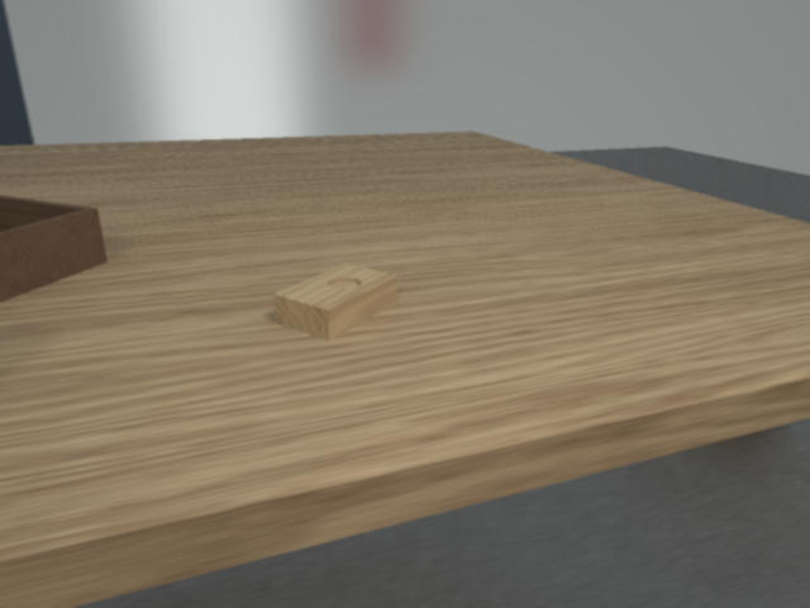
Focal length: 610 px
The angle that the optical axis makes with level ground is 23°.
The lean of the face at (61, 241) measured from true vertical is 0°.
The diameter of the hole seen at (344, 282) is 2.0 cm.
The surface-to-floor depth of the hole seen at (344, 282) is 0.3 cm.
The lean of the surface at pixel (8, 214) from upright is 0°.
